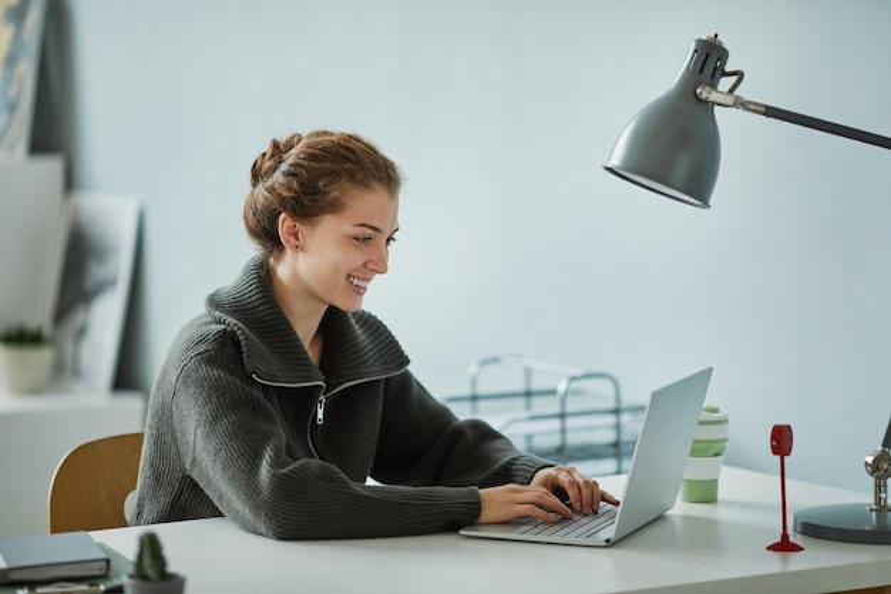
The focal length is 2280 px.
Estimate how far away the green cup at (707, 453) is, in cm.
325.6
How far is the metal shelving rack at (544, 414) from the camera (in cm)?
414.0
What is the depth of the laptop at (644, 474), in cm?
302.6
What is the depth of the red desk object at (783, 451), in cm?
301.9
